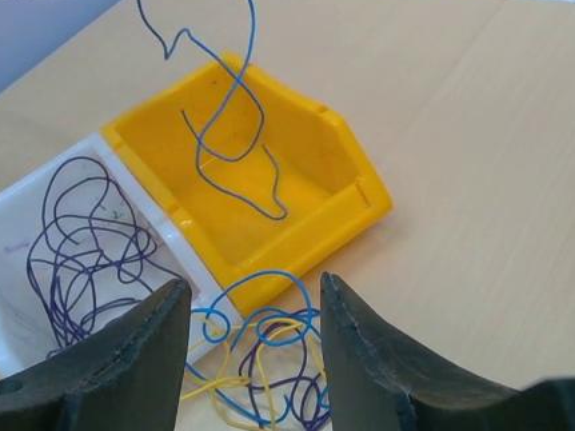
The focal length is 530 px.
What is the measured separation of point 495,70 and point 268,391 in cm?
31.7

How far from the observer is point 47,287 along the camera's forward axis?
37.6 centimetres

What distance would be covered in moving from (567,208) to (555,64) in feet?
0.497

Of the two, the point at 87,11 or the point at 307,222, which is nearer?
the point at 307,222

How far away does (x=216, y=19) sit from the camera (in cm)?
62.5

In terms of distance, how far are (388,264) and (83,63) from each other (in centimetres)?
48.9

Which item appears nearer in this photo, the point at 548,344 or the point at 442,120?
the point at 548,344

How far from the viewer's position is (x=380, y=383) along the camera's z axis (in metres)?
0.076

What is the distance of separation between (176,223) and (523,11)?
1.250 feet

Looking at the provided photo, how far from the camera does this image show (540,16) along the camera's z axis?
1.544ft

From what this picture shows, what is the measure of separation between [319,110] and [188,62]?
0.287 m

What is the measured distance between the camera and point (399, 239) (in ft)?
1.157

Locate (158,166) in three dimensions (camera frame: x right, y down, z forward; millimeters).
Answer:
(-103, -39, 418)

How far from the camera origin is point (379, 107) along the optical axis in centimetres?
44.6

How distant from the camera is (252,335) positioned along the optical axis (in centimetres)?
33.2

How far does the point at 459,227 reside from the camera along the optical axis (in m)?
0.347

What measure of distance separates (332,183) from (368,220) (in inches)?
2.02

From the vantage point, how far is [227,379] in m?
0.312

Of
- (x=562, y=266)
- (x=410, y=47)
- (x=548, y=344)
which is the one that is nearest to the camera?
(x=548, y=344)

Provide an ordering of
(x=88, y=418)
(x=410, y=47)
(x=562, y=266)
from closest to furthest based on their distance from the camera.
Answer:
(x=88, y=418)
(x=562, y=266)
(x=410, y=47)

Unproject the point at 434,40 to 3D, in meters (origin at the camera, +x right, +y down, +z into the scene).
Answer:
(0.134, -0.160, 0.487)

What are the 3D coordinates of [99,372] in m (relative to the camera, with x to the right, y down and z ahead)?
(-0.029, 0.025, 0.081)
